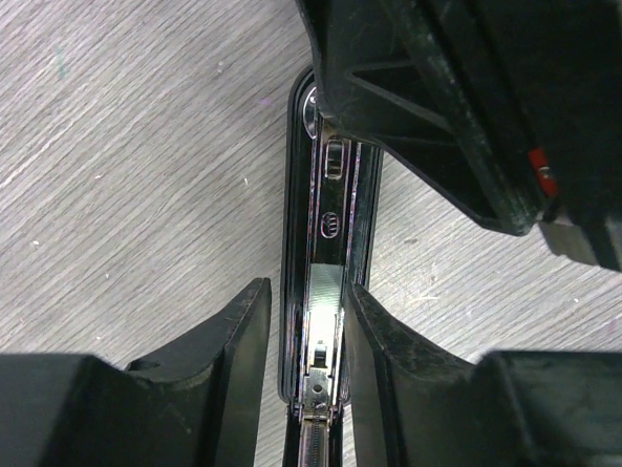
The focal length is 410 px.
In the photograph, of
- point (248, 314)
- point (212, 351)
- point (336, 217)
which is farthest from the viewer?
point (336, 217)

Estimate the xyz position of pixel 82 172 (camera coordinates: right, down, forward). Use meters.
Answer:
(-0.102, -0.027, 0.182)

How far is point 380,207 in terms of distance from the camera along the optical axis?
0.18 metres

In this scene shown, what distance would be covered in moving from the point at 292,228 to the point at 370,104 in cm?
8.4

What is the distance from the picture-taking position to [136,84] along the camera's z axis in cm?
17.4

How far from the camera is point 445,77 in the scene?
53 millimetres

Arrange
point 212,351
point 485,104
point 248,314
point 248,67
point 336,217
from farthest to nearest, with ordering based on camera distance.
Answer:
point 248,67, point 336,217, point 248,314, point 212,351, point 485,104

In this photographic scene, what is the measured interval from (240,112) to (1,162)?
110mm

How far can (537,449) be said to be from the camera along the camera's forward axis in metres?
0.03

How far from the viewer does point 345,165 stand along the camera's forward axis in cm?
14.4

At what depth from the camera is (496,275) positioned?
18.9 cm

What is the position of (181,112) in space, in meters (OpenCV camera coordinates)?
(-0.055, -0.051, 0.176)

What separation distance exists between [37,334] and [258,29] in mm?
177

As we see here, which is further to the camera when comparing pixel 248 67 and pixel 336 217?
pixel 248 67

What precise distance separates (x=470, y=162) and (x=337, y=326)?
52mm

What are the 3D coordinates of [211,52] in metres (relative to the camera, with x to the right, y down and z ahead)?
(-0.041, -0.075, 0.171)

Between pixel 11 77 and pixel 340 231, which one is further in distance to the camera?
pixel 11 77

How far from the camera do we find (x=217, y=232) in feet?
0.61

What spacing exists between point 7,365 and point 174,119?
0.520ft

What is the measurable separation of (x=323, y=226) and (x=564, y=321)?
13.2 centimetres

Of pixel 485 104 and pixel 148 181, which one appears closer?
pixel 485 104

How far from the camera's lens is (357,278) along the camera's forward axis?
6.53 inches

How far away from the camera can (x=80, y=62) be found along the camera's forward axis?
173 millimetres
